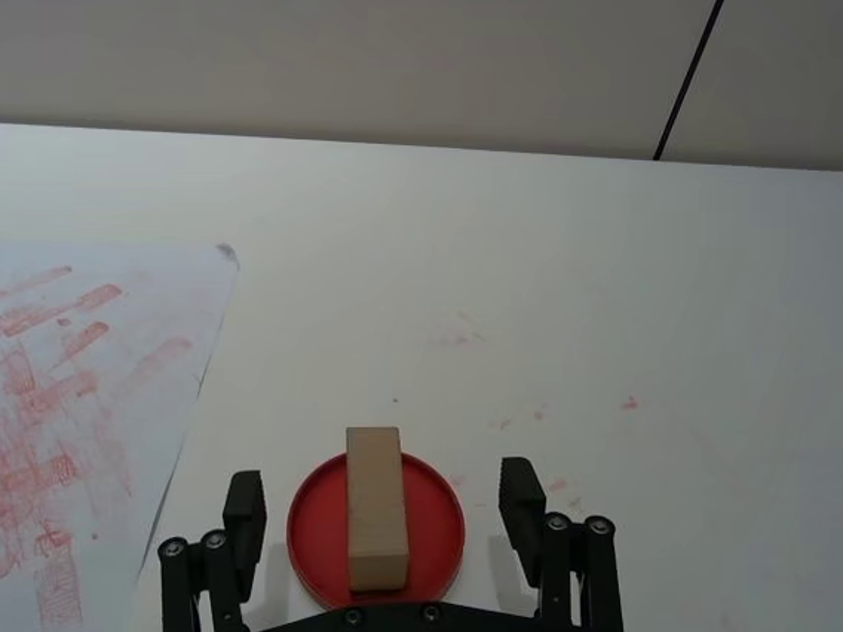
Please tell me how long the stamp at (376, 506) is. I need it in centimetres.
around 5.5 cm
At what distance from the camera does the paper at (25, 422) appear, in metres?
around 0.251 m
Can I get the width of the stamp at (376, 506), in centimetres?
around 1.9 cm
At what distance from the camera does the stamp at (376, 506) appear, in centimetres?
around 19.4 cm
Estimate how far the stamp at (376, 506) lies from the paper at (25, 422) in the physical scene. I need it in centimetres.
around 16.2 cm
